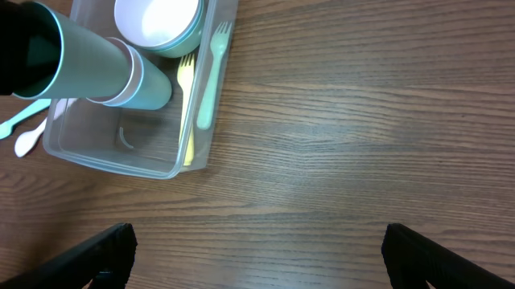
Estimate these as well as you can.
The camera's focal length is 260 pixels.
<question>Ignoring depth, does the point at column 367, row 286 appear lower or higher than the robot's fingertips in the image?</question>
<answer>lower</answer>
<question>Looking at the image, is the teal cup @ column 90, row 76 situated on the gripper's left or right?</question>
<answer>left</answer>
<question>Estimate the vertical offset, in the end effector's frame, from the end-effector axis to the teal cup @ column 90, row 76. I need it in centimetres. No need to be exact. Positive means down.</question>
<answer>-3</answer>
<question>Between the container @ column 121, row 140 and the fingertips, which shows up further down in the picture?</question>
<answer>the fingertips</answer>
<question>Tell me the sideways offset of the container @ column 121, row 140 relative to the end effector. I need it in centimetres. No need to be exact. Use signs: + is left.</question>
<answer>+21</answer>
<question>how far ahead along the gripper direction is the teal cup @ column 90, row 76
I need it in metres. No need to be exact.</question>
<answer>0.16</answer>
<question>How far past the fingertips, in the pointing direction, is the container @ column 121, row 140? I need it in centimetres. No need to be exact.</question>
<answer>29</answer>
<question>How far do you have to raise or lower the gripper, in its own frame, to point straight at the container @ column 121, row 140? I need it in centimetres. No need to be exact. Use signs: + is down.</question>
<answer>+9</answer>
